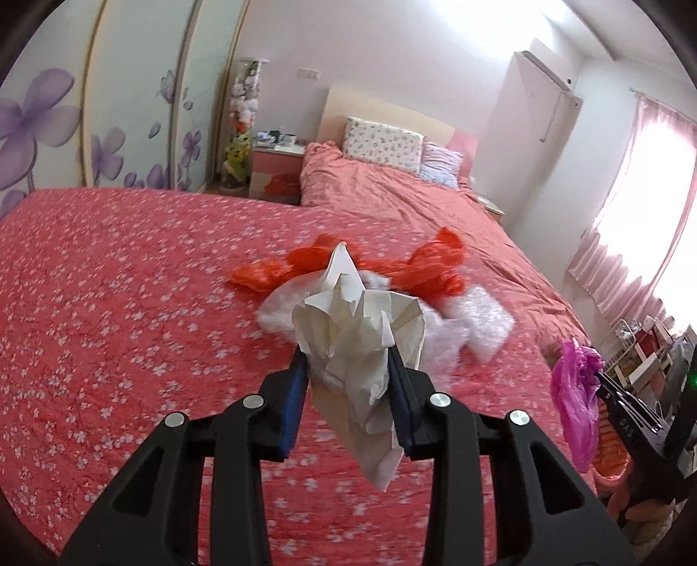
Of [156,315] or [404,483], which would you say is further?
[156,315]

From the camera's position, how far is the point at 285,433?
0.067 m

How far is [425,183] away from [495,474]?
2239mm

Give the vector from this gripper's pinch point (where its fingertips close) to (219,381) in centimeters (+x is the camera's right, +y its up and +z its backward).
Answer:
(-11.3, -5.0, -7.7)

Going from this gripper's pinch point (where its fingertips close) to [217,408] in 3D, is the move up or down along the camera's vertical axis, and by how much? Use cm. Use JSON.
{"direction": "down", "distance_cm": 6.8}

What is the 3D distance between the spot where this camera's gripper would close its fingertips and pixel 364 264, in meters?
0.250

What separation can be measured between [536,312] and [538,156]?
2.618m

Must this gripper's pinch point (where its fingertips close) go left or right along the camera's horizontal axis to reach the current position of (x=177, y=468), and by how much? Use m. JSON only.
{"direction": "left", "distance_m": 0.042}

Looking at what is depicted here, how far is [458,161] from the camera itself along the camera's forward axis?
2.226m

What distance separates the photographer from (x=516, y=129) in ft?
7.030

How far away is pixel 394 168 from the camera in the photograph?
2068 millimetres

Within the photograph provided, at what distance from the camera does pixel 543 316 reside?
933 mm

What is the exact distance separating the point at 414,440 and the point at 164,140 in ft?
5.837

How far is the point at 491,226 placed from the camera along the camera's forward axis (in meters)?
1.737

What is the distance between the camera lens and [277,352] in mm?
249

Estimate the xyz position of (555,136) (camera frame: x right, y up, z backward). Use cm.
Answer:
(252.9, 180.8, -213.7)

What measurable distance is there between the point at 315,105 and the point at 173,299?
2.318 metres

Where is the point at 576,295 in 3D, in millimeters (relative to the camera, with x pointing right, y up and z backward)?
(2360, -110, -2011)

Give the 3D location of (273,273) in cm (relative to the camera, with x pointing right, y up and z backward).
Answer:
(-8.5, 1.3, -30.1)

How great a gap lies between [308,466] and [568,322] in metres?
1.414

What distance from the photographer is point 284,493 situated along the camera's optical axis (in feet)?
0.500

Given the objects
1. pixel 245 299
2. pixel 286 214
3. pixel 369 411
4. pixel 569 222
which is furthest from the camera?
pixel 569 222

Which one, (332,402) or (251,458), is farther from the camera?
(332,402)

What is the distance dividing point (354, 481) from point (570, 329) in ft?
4.423

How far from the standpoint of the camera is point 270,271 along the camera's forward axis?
0.304 meters

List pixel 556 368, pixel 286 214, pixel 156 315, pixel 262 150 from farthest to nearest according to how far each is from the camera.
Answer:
1. pixel 262 150
2. pixel 286 214
3. pixel 156 315
4. pixel 556 368

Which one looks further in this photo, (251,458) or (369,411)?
(369,411)
